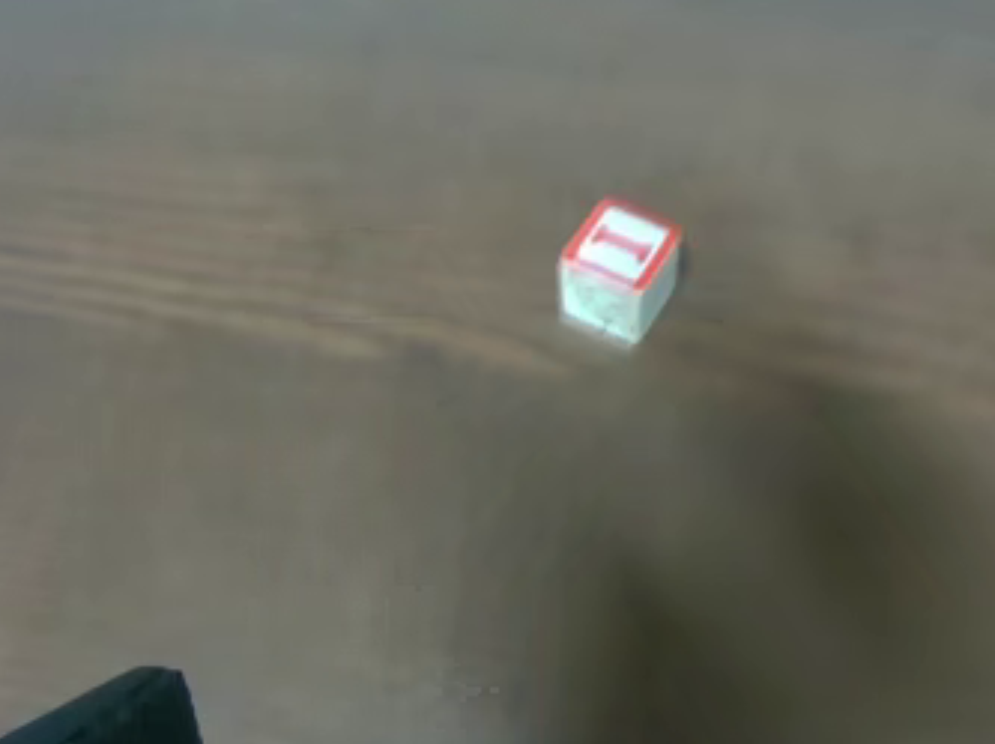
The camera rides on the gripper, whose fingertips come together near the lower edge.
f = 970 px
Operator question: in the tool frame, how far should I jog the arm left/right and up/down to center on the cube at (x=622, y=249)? 0.1 in left, 1.0 in down.
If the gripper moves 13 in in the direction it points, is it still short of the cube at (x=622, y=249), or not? No.
